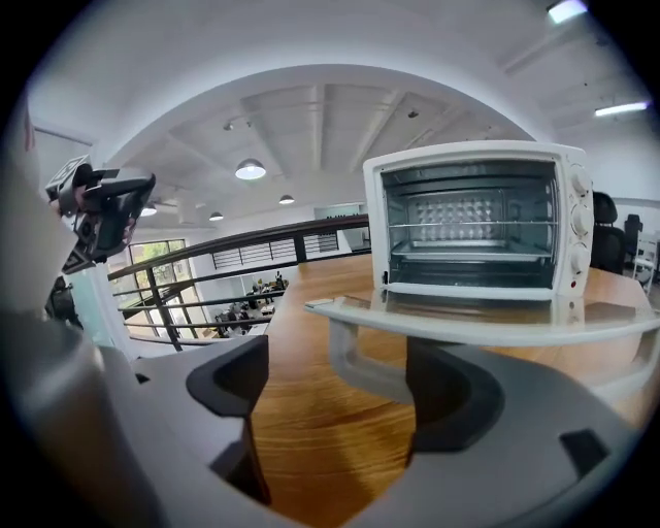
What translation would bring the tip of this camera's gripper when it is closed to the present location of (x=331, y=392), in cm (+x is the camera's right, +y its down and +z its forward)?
(0.4, 7.2, 1.7)

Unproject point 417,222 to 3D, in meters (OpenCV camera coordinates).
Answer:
(0.250, -0.120, 0.432)

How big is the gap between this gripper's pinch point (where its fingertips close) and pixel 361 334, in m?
0.122

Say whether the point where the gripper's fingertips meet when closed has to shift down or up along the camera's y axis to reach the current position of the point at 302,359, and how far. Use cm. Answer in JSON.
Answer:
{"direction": "down", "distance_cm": 6.7}

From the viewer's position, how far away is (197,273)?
16.409ft

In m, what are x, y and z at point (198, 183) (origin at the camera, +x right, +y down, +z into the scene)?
(-4.403, -2.563, 3.792)

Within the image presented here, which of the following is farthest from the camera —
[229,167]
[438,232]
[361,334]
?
[229,167]

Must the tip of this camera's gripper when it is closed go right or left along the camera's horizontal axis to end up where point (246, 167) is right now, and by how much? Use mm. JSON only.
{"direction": "left", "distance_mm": 1363}

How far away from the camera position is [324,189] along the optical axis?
5845 mm

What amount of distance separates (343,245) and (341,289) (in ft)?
16.965

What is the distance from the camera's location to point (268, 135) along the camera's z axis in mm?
3159

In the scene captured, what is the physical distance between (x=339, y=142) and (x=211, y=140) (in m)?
3.447

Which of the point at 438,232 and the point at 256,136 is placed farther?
the point at 256,136

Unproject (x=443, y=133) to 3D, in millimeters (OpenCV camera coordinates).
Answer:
(2863, -3355, 2864)

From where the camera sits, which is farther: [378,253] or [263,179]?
[263,179]

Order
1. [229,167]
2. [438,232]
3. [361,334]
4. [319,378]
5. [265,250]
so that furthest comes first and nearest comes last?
[265,250] > [229,167] > [438,232] > [361,334] > [319,378]

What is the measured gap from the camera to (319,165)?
5.211 meters

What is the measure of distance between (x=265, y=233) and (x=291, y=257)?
15.946 ft

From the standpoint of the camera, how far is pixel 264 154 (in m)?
3.726

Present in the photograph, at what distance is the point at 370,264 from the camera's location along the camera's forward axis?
0.592 m

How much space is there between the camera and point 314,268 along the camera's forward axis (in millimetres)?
648

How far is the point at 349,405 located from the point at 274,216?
6.366 meters

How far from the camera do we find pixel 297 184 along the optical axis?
5.531 metres

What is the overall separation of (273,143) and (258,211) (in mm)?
2709

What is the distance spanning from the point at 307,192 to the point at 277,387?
635.2 centimetres

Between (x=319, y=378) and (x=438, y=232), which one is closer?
(x=319, y=378)

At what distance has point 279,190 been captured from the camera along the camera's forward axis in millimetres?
5438
